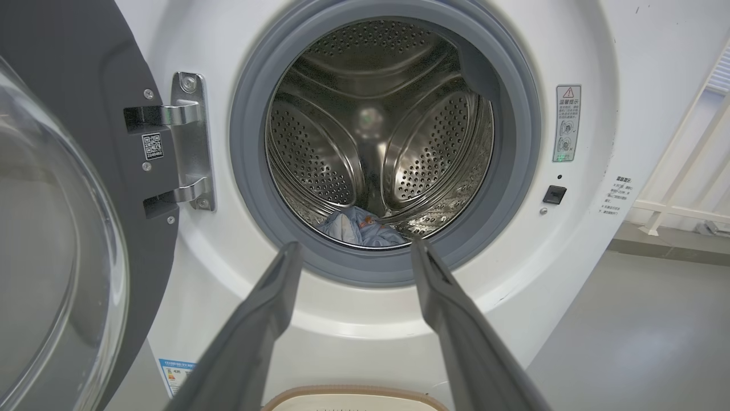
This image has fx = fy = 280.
Work out whether pixel 564,144 or pixel 640,239 is the more distant one.
A: pixel 640,239
B: pixel 564,144
A
What's the z-distance of pixel 641,175 from the camera?
A: 571 mm
B: 290 mm
C: 147 mm
B
Between pixel 392,194 and pixel 613,25, which is at greater depth?
A: pixel 392,194
B: pixel 613,25
A
what depth is pixel 163,252 at
A: 244 mm
B: 118 mm
A
how far away is pixel 559,125 from the camera in this shot
A: 494 mm
B: 281 mm
B
Q: distance between pixel 564,144 and pixel 641,175?
A: 94 mm
B: 173 mm
A
